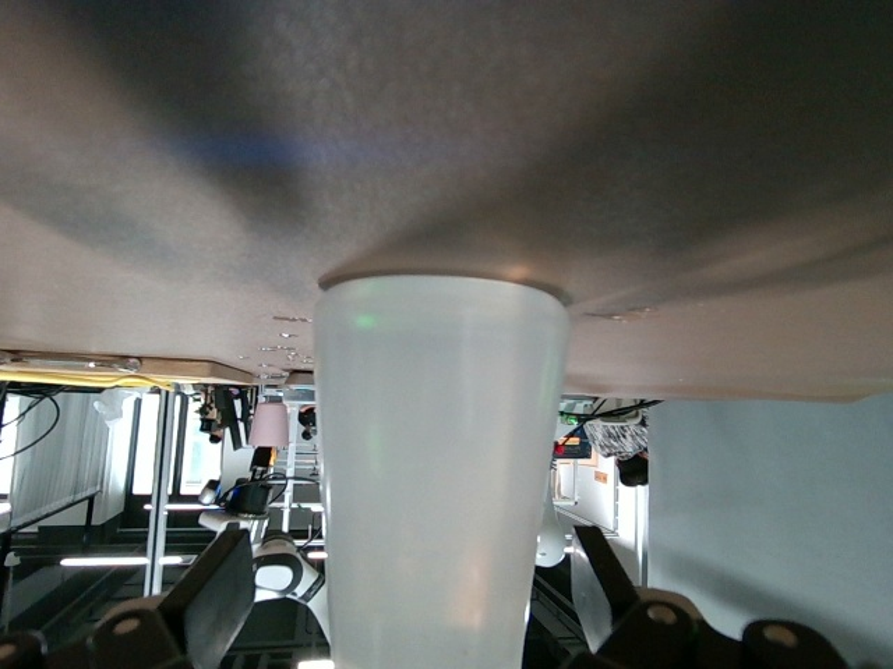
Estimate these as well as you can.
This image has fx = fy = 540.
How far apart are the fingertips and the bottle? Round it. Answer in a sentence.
I'd put it at 2 inches.
